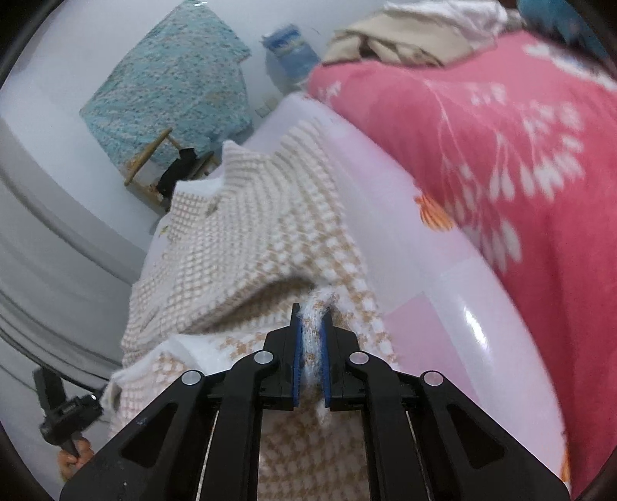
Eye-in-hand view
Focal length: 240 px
How far is the point at [140, 247] from me, looking through this camera? Report lengths in inches.
Answer: It's 53 inches away.
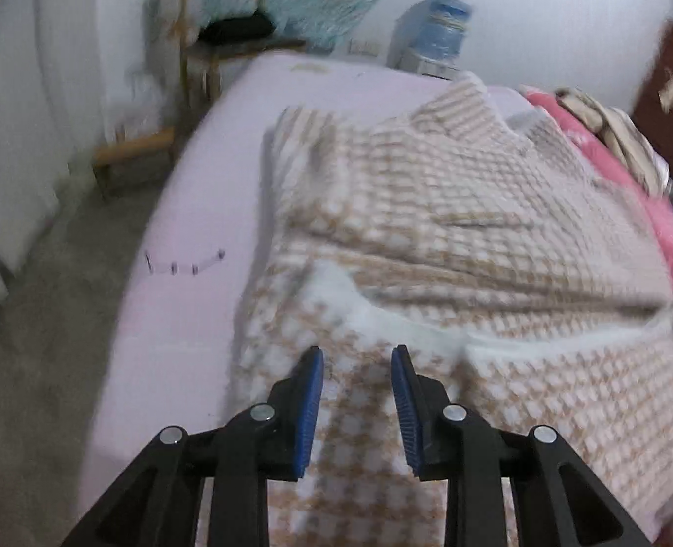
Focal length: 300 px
How far is the point at [278, 224] from me, looking through this camera? Report lengths in inches.
Answer: It's 6 inches away.
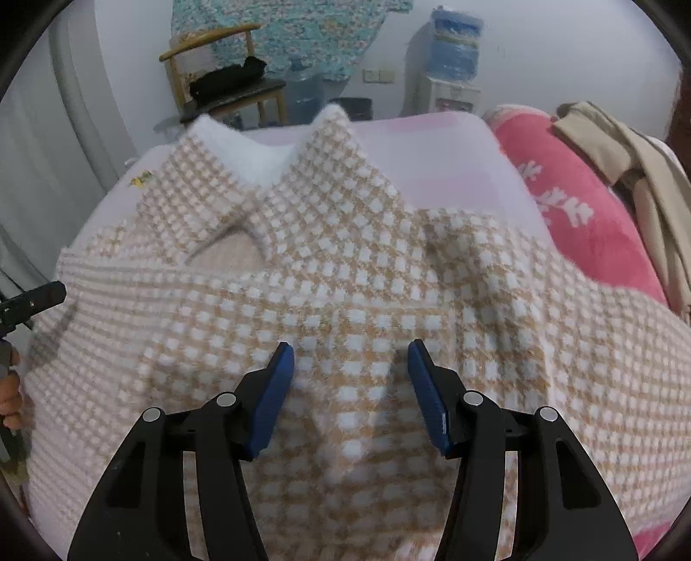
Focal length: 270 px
How far is the point at [484, 136] from me, looking through this camera? Report lengths in inches.
Answer: It's 9 inches away.
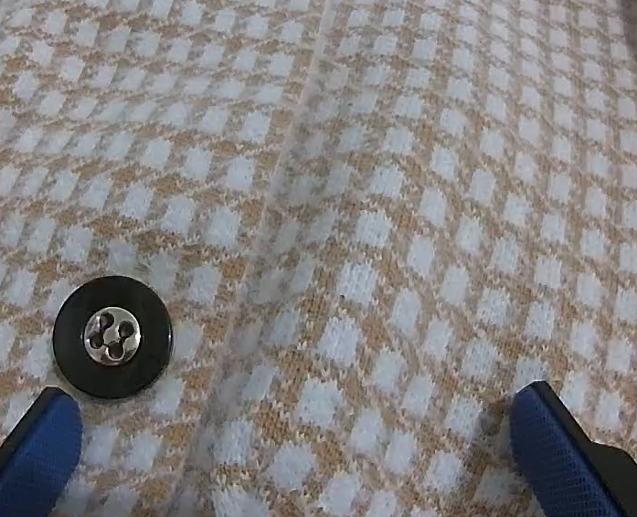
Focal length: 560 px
How far is the point at [429, 26] from me, looking through this camera? Report lengths in inches.
Answer: It's 6 inches away.
